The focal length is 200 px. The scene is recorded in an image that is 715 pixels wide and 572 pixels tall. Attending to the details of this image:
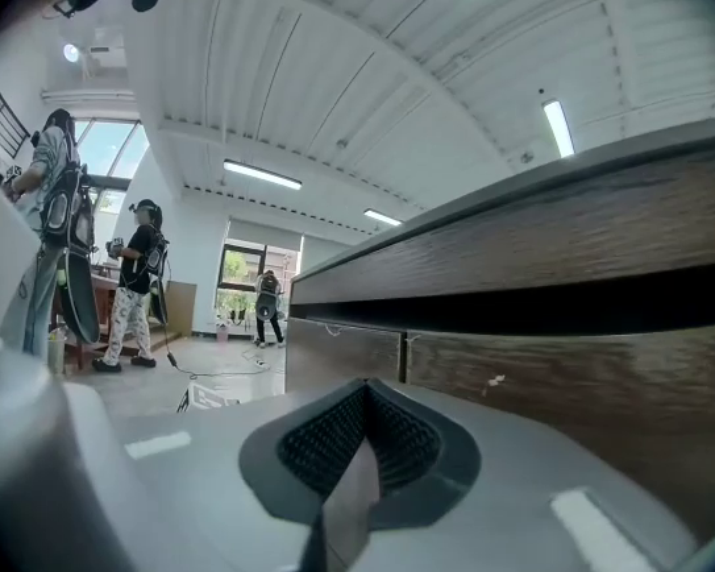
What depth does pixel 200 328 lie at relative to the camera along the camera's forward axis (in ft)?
11.334

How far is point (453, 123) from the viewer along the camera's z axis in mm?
1852

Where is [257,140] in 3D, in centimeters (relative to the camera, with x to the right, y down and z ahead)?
(-145.5, -206.5, 230.4)

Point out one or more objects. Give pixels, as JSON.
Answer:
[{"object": "white ribbed ceiling", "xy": [382, 73]}]

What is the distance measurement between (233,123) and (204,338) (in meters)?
3.654

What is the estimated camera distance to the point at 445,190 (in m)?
3.245

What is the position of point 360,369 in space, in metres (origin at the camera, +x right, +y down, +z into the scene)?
(0.002, 0.091, 0.208)

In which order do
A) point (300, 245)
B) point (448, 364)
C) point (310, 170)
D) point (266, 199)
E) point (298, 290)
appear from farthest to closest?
point (300, 245) → point (266, 199) → point (310, 170) → point (298, 290) → point (448, 364)

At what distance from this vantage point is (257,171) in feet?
8.264

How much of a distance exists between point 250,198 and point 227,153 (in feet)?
4.595

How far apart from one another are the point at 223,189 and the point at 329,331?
15.435ft

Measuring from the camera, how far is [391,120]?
1.970 meters

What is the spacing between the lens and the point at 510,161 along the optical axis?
2206 millimetres

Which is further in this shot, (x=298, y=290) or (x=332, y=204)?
(x=332, y=204)

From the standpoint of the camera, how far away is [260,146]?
2352 mm

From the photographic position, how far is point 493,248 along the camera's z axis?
0.103 meters

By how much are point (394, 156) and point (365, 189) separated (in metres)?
0.802

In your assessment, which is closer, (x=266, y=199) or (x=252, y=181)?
(x=252, y=181)
